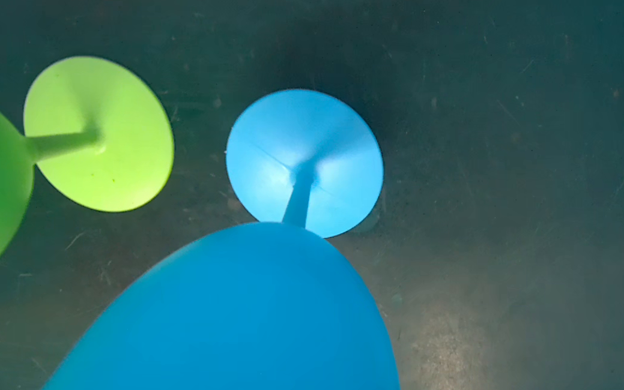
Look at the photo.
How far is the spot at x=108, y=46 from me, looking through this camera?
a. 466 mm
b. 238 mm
b.

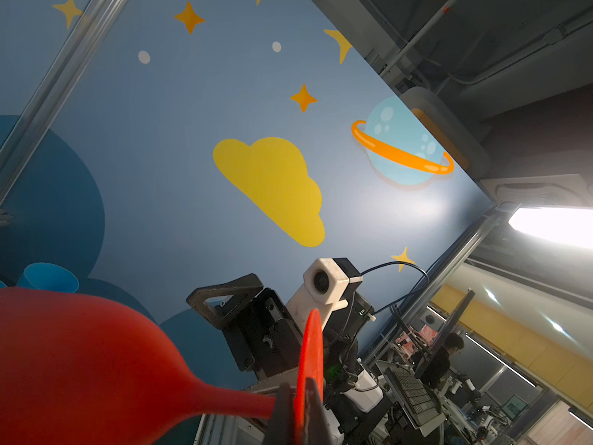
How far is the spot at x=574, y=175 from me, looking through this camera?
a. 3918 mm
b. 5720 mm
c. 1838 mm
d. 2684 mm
c.

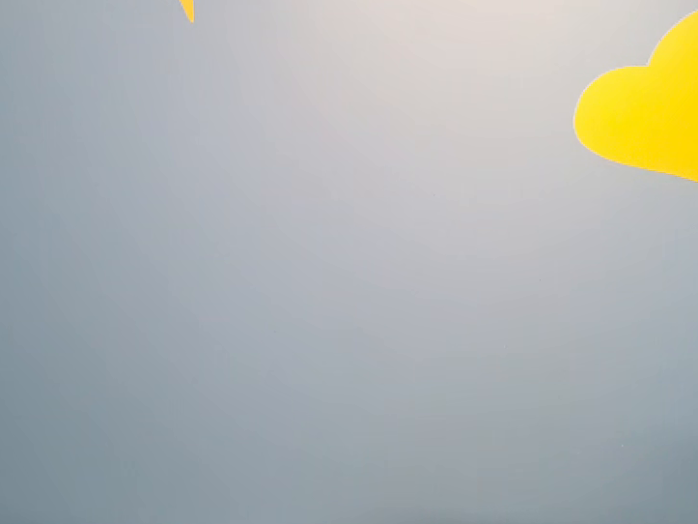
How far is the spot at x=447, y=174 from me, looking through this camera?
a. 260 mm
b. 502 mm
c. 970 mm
b.

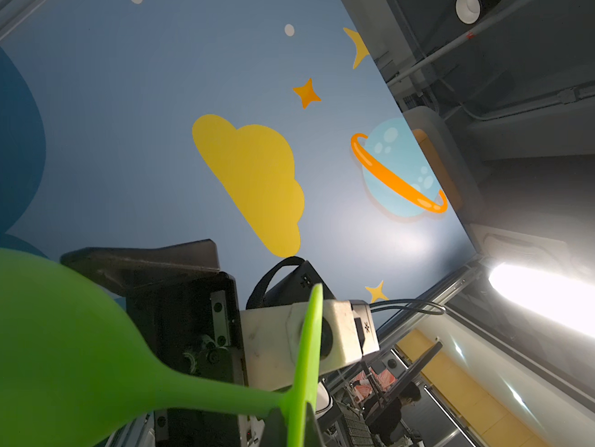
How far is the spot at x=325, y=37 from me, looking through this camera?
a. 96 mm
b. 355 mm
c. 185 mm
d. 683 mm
d.

